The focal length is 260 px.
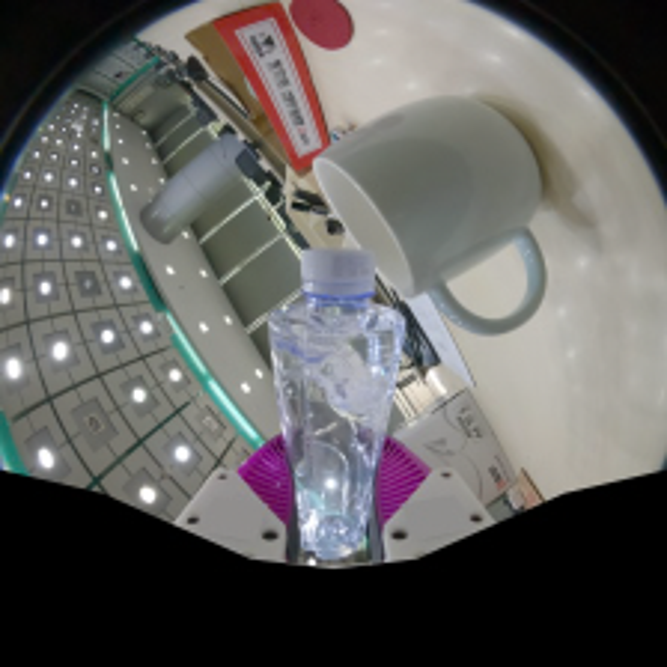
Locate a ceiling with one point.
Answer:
[90,299]

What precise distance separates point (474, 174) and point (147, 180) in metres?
7.285

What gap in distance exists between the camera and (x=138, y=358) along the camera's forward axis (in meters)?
2.251

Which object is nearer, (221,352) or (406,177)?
(406,177)

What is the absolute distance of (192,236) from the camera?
214.96 inches

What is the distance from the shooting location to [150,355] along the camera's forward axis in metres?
2.475

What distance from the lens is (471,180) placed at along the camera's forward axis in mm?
74

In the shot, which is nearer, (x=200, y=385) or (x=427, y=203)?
(x=427, y=203)

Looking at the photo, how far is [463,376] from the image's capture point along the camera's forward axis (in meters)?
0.526

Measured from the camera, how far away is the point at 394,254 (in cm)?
13.7

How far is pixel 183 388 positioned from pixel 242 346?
226.9 centimetres

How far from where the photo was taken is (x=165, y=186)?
133.36 inches

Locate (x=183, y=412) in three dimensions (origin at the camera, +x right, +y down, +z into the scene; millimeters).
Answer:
(-1735, 916, 2498)

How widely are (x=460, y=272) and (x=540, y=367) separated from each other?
18.4 cm

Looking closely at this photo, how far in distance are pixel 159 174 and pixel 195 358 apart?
235.32 inches

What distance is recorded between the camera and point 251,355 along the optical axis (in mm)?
5102

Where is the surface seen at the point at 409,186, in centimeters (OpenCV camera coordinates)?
(2.5, -4.9, 7.5)

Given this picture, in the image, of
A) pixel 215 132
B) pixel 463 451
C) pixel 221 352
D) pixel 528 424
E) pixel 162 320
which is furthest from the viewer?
pixel 215 132
